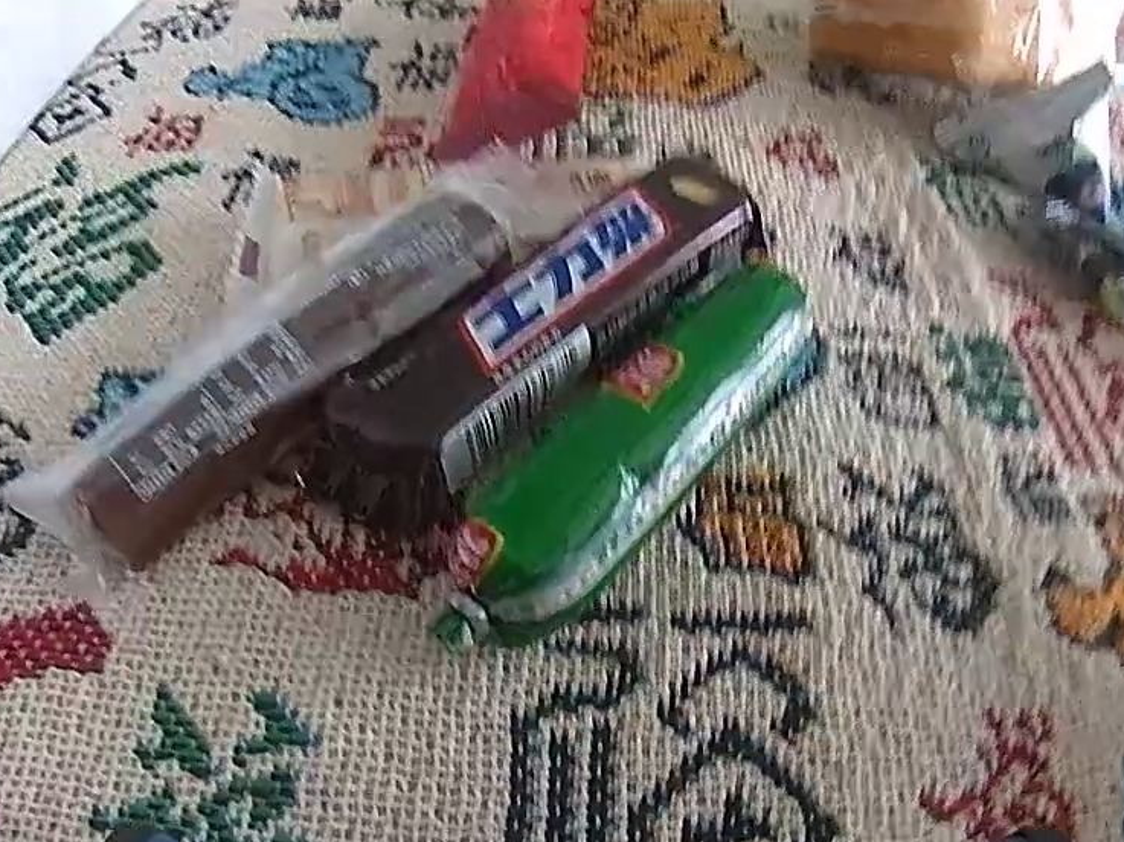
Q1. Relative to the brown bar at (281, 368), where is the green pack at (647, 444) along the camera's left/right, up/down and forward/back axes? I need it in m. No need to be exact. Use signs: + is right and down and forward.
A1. [0.06, 0.01, 0.00]

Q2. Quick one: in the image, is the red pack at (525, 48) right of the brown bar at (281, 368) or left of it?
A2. right

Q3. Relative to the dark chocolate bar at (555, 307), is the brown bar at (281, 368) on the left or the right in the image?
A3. left

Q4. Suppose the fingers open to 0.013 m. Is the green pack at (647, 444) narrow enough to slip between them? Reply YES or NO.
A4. NO

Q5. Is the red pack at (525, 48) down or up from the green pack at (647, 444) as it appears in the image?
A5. up

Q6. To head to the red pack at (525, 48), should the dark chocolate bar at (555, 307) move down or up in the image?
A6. up

